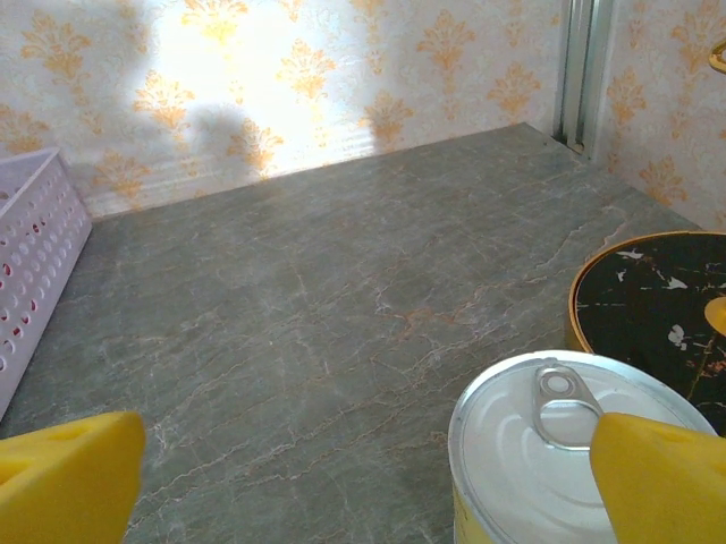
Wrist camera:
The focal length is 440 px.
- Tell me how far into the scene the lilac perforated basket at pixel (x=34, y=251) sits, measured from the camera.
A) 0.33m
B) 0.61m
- A)
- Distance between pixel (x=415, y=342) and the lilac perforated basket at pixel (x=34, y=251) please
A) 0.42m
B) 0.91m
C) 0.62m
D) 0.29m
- D)
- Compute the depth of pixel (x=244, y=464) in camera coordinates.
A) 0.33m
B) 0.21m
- B)
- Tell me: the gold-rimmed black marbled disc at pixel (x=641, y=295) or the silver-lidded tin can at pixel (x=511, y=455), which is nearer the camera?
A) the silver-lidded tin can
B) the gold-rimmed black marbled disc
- A)
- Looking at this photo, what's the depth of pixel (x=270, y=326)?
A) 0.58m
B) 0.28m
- B)
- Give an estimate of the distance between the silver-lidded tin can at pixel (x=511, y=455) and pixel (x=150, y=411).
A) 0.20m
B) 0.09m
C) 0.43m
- A)
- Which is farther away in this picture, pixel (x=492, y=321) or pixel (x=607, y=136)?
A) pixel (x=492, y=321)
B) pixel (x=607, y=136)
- B)
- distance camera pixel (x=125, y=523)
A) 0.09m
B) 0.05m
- A)
